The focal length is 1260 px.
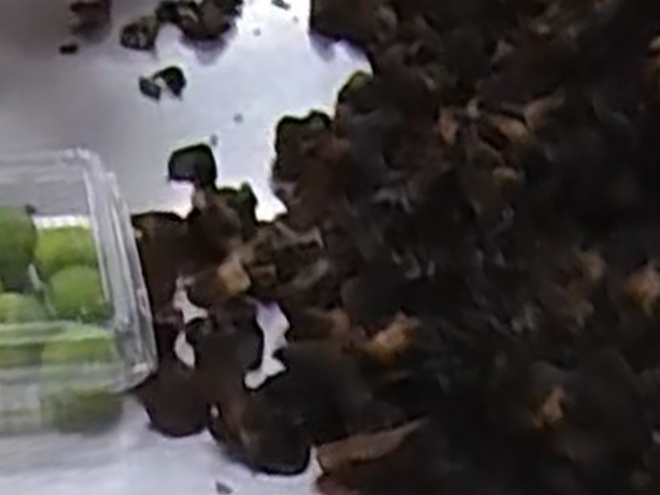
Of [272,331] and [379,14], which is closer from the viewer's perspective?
[272,331]

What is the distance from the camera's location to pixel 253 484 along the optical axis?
22.67 inches

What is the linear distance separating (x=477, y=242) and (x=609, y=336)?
82mm

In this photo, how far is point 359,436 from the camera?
573mm

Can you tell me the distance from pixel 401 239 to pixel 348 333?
0.239 feet

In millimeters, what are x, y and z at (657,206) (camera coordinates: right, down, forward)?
(171, -22, 656)

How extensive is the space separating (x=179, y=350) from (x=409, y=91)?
262mm

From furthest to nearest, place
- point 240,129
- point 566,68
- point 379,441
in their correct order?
point 240,129, point 566,68, point 379,441

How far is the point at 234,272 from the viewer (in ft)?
2.213

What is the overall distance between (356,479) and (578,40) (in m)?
0.306

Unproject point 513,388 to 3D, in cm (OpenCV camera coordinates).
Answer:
(8.4, 6.4, 57.8)

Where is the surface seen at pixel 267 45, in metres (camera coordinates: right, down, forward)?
(-0.048, -0.154, 0.956)

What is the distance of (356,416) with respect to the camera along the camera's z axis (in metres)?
0.581

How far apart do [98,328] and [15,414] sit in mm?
58

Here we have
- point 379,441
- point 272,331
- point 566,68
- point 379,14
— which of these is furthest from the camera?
point 379,14

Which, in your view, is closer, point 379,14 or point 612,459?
point 612,459

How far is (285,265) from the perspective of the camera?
0.681m

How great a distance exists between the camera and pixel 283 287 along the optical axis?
0.672m

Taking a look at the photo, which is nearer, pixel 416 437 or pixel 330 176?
pixel 416 437

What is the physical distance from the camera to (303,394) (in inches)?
23.69

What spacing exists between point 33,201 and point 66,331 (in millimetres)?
161

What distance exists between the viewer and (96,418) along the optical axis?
59.3 centimetres

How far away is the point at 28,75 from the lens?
91.9 cm
